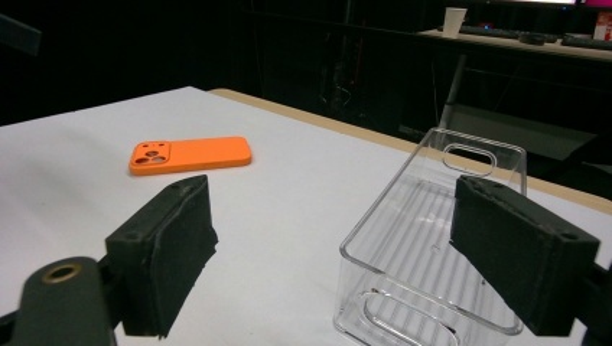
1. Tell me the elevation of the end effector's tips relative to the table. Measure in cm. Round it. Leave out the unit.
15
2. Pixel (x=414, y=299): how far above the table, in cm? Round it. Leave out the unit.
7
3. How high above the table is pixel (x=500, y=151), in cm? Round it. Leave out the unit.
7
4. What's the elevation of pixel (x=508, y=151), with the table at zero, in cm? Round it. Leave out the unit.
7
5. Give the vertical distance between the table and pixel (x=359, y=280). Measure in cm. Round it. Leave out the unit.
6
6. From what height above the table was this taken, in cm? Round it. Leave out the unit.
21
